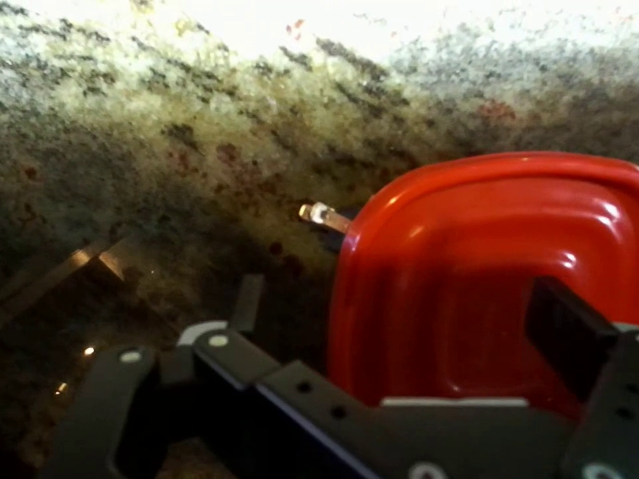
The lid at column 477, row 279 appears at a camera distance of 21.0 cm.
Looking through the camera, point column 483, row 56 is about 20.0 cm away.
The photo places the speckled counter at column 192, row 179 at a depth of 20.9 cm.
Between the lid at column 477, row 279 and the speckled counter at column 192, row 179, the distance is 12.9 cm.
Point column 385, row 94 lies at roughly 20.2 cm from the camera.
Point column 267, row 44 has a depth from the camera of 19.5 cm.
